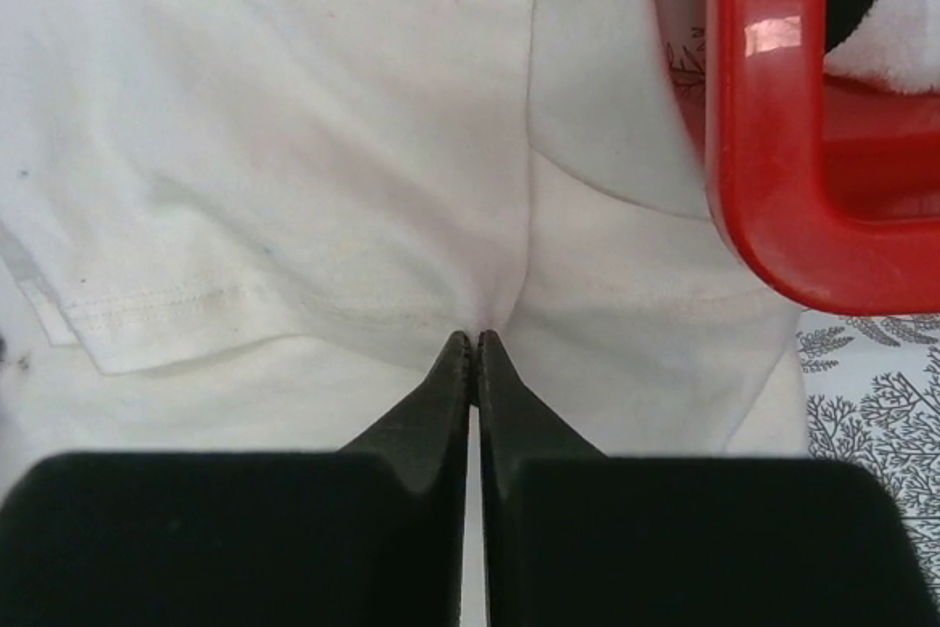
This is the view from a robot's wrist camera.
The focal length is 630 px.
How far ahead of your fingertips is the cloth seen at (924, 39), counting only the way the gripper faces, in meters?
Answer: 0.039 meters from the fingertips.
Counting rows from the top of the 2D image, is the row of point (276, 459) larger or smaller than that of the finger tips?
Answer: The row number is larger for point (276, 459).
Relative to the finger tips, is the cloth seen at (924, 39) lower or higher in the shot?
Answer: The cloth seen at (924, 39) is higher in the shot.
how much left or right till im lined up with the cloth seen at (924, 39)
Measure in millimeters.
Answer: 94 millimeters to the right, approximately.
